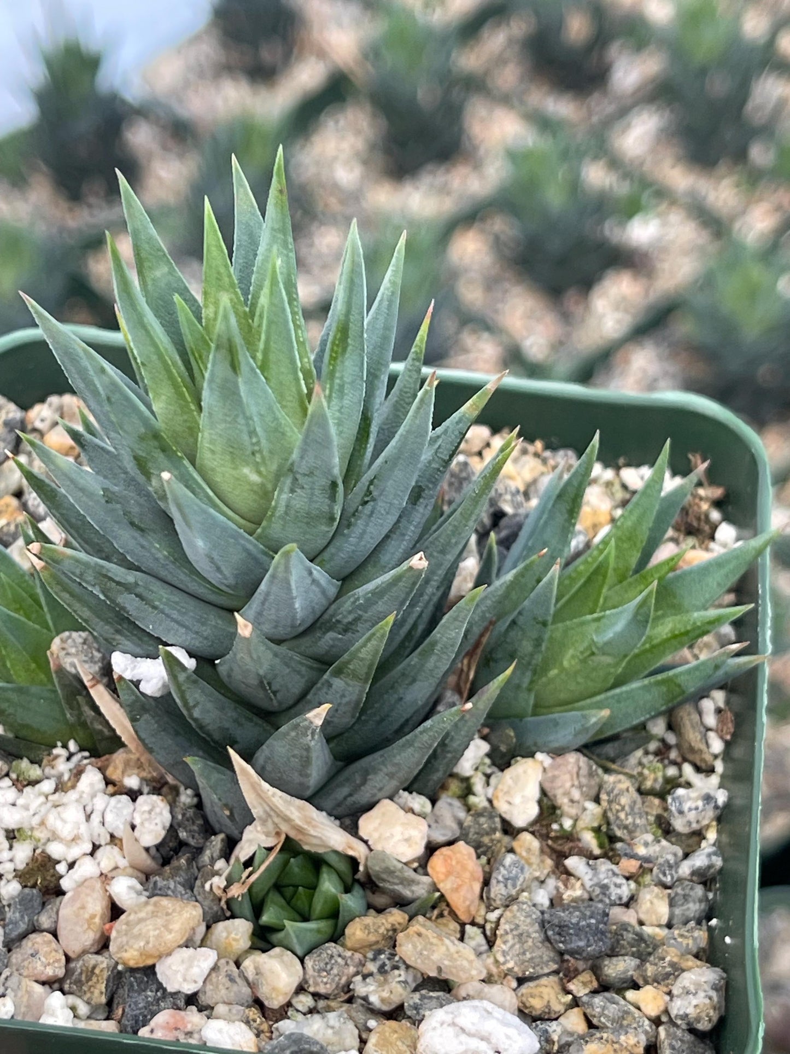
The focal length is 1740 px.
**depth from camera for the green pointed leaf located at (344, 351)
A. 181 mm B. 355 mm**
A. 181 mm

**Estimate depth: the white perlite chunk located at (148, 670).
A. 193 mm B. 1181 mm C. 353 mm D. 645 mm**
A. 193 mm

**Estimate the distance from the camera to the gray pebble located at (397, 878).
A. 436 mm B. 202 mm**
B. 202 mm

